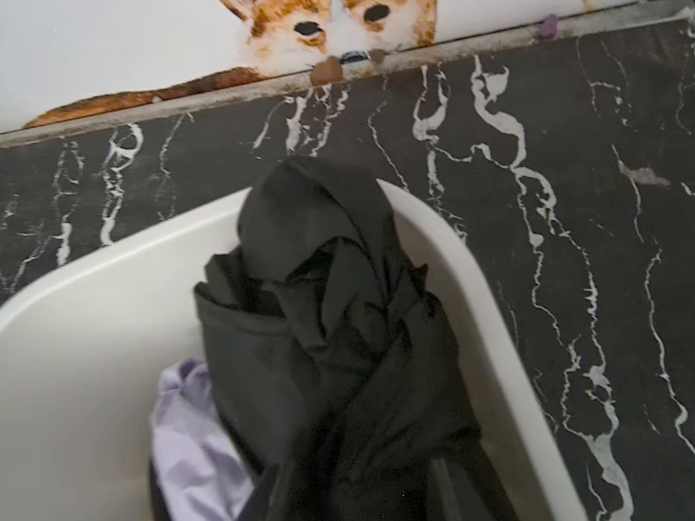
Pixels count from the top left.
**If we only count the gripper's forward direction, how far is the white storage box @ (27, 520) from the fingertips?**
approx. 0.025 m

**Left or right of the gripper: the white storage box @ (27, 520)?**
left

